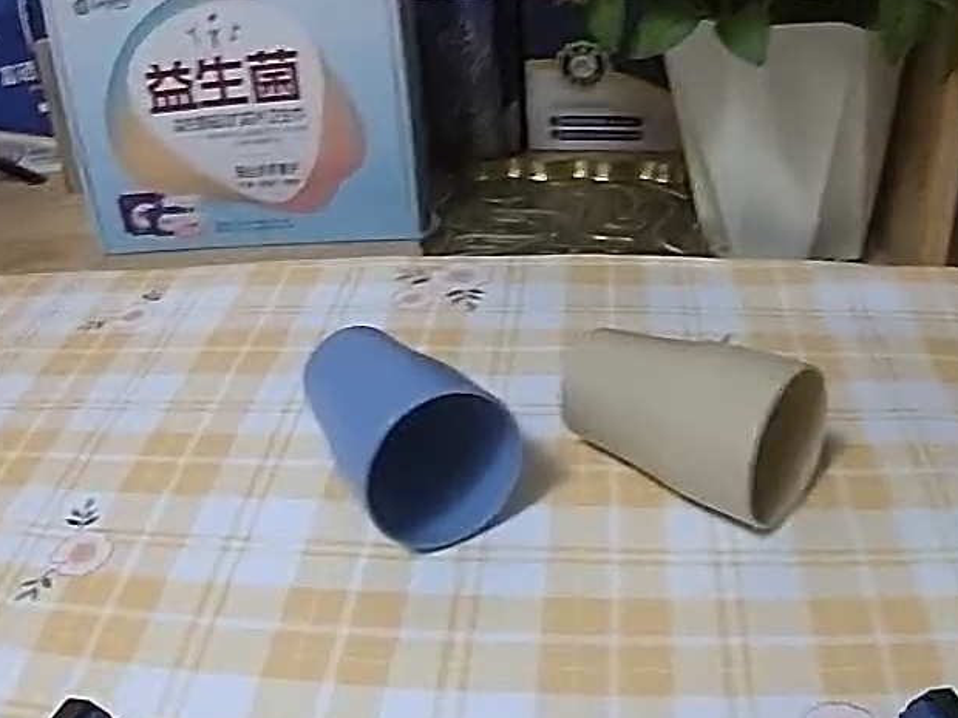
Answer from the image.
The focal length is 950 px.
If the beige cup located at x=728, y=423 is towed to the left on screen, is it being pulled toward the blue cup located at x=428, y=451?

yes

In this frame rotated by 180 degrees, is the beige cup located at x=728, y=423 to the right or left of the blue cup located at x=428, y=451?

left

